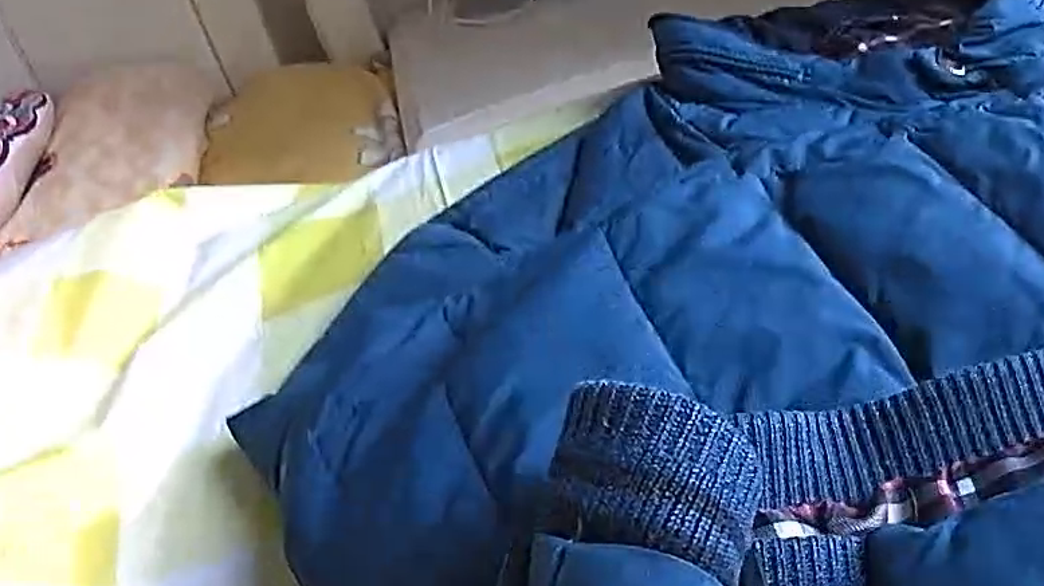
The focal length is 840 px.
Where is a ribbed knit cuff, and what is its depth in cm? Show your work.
Position in the image: (646, 468)
Edge pixels: (557, 447), (756, 507)
Apparent span = sqrt((756 - 557)**2 + (507 - 447)**2) = 208 px
Real span ~ 3.0 cm
Distance from the camera = focal length * real span / apparent span = 840 * 3.0 / 208 = 12.1 cm
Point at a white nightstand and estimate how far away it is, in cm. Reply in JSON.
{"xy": [587, 46], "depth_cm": 76.4}
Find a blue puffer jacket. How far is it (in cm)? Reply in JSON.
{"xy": [960, 215], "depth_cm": 20.2}
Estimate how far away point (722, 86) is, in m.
0.317
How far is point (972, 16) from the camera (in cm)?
31.8
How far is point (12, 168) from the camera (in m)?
0.632
